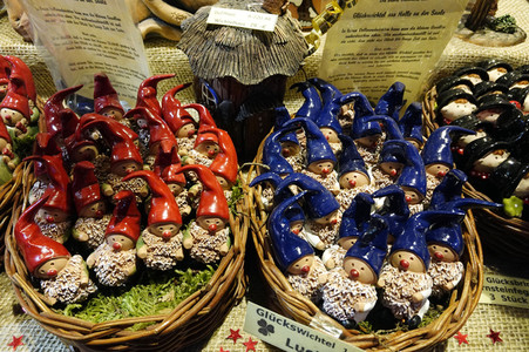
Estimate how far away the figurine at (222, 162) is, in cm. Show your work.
Endpoints: (220, 129), (225, 190)
Real size ≈ 5.9 cm
Size in pixels = √((225 − 220)² + (190 − 129)²) = 61 px
Focal length ≈ 350 px
Distance from the camera = focal length × real size ÷ size in pixels = 350 × 5.9 ÷ 61 = 33.9 cm
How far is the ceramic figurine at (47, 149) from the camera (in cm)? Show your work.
Endpoints: (41, 132), (36, 200)
Real size ≈ 6.8 cm
Size in pixels = √((41 − 36)² + (200 − 132)²) = 68 px
Distance from the camera = focal length × real size ÷ size in pixels = 350 × 6.8 ÷ 68 = 35.0 cm
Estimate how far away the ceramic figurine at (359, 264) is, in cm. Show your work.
Endpoints: (388, 227), (324, 312)
Real size ≈ 8.0 cm
Size in pixels = √((388 − 324)² + (312 − 227)²) = 106 px
Distance from the camera = focal length × real size ÷ size in pixels = 350 × 8.0 ÷ 106 = 26.4 cm
